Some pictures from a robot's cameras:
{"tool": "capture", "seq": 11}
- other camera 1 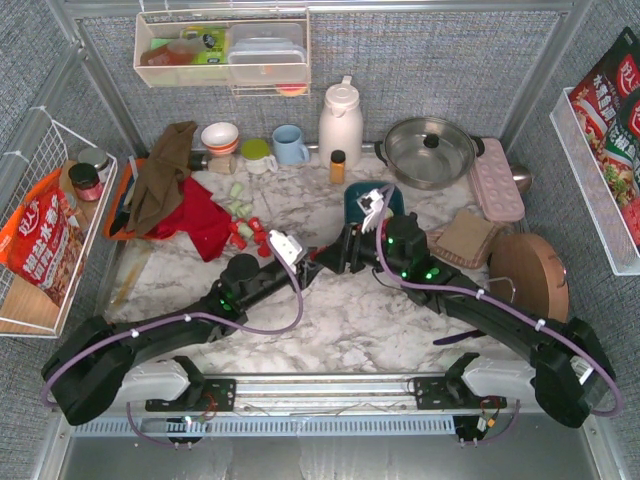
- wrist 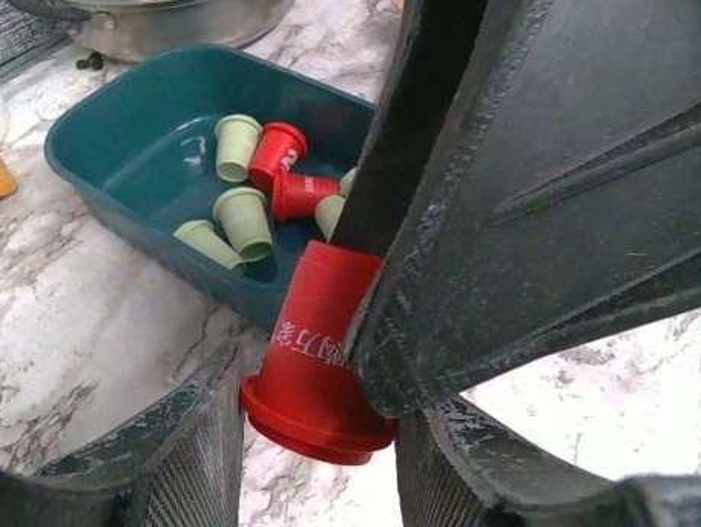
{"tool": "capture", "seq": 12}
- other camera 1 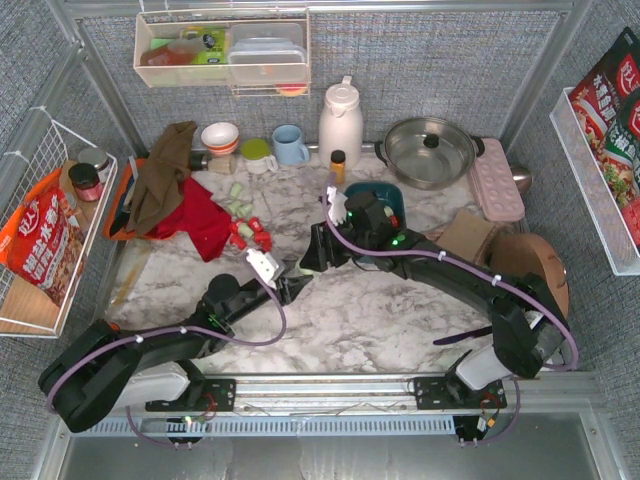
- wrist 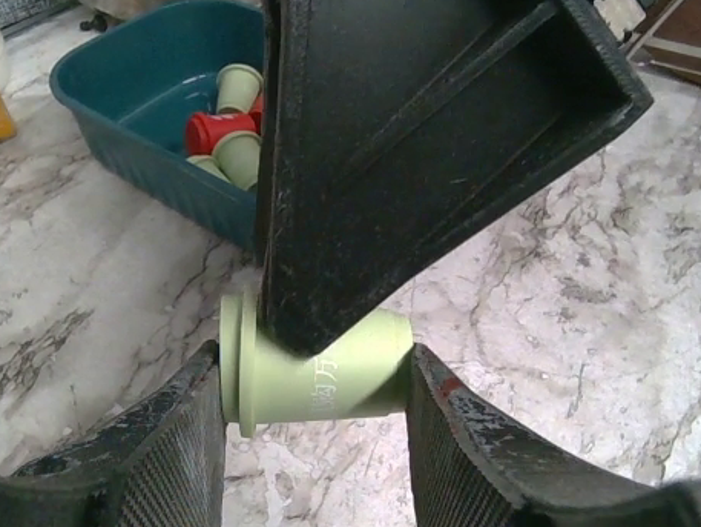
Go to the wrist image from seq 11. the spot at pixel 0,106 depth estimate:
0.48 m
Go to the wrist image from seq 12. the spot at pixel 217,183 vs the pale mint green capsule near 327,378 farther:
the spot at pixel 217,183
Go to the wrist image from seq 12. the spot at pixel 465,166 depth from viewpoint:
0.12 m
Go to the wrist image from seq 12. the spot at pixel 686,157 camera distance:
0.44 m
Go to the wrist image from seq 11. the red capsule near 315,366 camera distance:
0.12 m
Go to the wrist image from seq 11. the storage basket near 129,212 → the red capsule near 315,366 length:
0.26 m
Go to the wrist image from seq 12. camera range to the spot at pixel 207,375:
0.12 m
